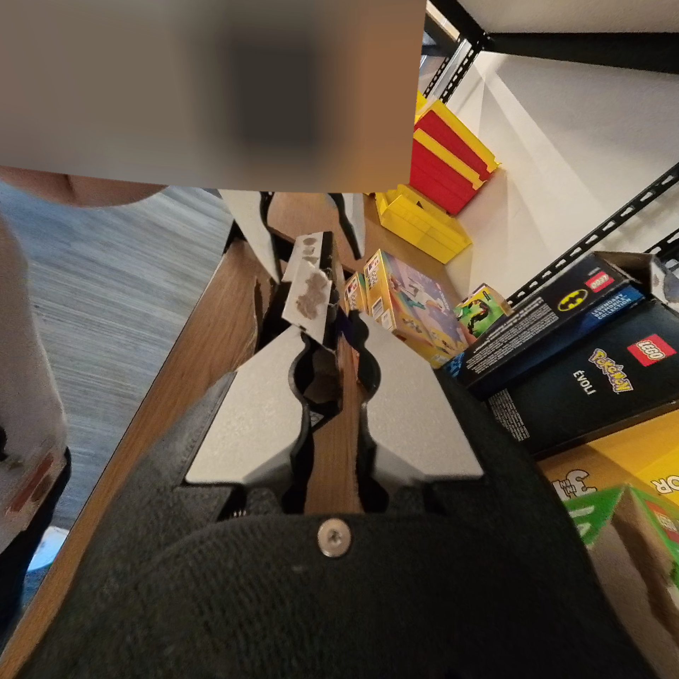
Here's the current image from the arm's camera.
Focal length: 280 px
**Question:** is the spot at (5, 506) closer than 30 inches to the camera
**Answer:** Yes.

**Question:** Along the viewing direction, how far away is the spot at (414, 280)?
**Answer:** About 17.8 inches.

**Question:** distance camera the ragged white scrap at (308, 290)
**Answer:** About 5.4 inches.

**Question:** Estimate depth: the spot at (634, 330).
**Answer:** About 9.1 inches.

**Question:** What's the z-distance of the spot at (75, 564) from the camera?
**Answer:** About 6.4 inches.

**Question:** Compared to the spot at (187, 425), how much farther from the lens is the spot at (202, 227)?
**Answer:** About 87.6 inches.

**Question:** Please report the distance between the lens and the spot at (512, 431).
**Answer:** About 11.4 inches.

